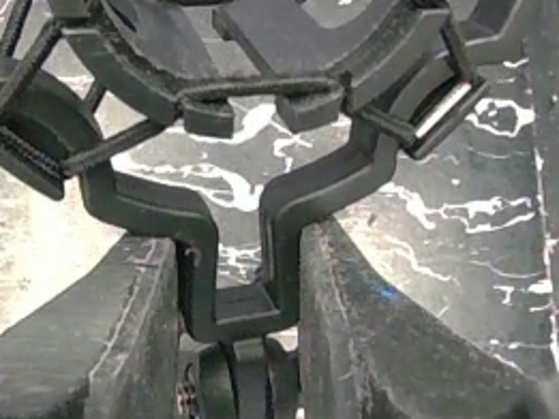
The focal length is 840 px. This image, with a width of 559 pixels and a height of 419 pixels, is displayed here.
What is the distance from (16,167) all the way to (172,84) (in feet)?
0.088

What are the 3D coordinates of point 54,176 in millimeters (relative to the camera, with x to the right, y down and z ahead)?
(-33, -5, 121)

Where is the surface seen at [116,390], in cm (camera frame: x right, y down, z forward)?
(-1.3, 1.5, 7.1)

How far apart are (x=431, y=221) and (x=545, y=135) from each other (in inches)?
3.87

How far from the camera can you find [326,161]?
0.447 feet

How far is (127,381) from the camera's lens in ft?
0.241

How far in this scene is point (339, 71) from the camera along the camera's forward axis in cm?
11.9

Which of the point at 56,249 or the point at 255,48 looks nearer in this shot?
the point at 255,48

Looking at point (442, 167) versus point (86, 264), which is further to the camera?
point (442, 167)

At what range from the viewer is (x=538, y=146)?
52.2 centimetres

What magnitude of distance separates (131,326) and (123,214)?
3.9 cm

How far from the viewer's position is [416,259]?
48.6cm

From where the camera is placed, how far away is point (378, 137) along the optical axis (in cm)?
12.9

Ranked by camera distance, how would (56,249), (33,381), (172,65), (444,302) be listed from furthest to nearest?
(444,302)
(56,249)
(172,65)
(33,381)

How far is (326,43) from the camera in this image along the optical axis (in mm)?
121

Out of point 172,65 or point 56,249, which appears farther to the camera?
point 56,249

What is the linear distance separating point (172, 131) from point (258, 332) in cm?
34.6

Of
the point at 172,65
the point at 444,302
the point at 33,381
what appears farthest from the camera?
the point at 444,302

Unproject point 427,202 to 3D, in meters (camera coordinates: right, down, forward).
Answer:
(0.086, -0.005, 0.496)

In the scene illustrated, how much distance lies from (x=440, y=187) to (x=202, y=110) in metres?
0.400

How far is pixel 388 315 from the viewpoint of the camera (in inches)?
3.74

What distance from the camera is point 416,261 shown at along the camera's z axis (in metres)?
0.486

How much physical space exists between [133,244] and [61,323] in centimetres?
3.1
